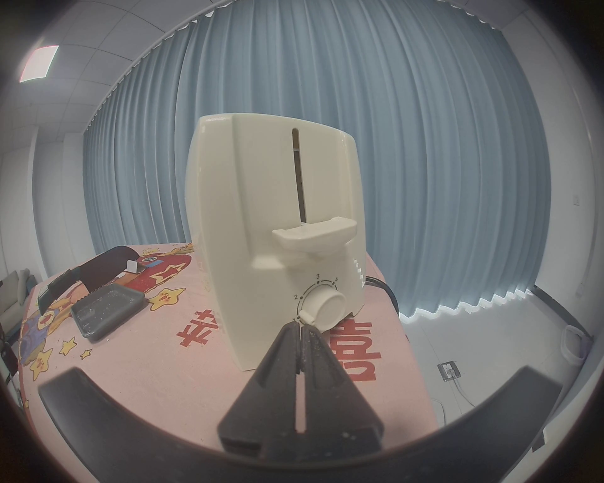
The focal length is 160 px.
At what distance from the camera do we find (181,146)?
874 millimetres

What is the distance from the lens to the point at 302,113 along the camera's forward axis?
2.492 feet

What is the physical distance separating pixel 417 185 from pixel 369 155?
0.321 meters

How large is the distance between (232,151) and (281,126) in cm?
3.3

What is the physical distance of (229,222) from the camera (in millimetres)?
72

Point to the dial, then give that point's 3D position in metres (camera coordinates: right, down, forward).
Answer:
[321, 308], at (0.011, 0.039, 0.092)

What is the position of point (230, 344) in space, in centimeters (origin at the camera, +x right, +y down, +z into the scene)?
(-4.4, 6.3, 8.5)

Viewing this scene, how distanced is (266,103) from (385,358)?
1.139 meters

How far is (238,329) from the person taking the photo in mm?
83

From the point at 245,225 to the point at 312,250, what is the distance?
0.035 m

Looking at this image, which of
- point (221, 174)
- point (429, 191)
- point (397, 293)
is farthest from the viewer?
point (397, 293)

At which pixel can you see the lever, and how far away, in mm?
(315, 234), 80 mm

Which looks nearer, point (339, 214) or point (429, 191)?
point (339, 214)

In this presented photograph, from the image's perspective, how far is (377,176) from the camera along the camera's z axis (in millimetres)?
801

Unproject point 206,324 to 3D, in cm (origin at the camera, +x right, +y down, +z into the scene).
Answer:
(-9.7, 8.4, 14.0)

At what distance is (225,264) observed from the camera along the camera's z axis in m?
0.075

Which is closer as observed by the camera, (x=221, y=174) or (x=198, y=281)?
(x=221, y=174)

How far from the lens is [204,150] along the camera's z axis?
0.062 m

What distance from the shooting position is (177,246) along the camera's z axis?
0.477 metres
